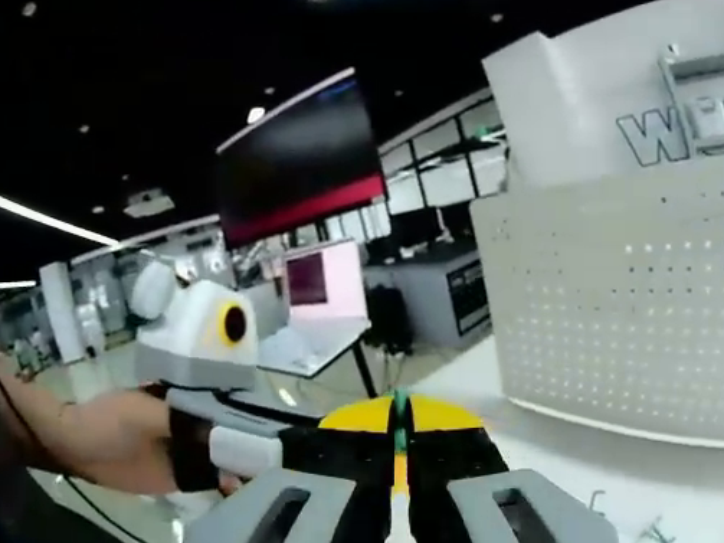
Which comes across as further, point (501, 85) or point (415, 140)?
point (415, 140)

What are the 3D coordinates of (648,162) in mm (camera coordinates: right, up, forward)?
(2264, 858, 1508)

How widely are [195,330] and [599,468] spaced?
467 millimetres

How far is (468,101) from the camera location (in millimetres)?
3397

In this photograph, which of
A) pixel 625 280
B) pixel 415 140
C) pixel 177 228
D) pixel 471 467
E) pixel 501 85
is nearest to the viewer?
pixel 471 467

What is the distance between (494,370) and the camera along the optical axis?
60.4 cm

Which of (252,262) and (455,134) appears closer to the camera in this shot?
(455,134)

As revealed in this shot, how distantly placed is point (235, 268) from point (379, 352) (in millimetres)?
3089

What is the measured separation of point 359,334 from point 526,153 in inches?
97.49

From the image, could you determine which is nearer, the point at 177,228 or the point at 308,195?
the point at 308,195

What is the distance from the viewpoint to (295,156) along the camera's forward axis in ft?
2.398

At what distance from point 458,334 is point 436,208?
148.9 centimetres

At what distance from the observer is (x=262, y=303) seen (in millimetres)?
4044

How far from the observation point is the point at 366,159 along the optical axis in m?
0.648

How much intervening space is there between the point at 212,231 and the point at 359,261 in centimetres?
525.6

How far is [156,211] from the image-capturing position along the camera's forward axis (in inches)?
166.90

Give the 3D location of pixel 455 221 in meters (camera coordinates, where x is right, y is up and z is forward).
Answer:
(1.229, 0.663, 3.862)

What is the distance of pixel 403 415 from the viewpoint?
10.3 centimetres

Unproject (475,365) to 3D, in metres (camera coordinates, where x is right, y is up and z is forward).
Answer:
(0.260, -0.223, 0.655)

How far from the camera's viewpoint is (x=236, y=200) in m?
0.864

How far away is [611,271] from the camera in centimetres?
27.2

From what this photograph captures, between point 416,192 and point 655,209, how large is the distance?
15.796 ft

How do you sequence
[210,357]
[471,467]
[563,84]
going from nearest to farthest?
[471,467], [210,357], [563,84]
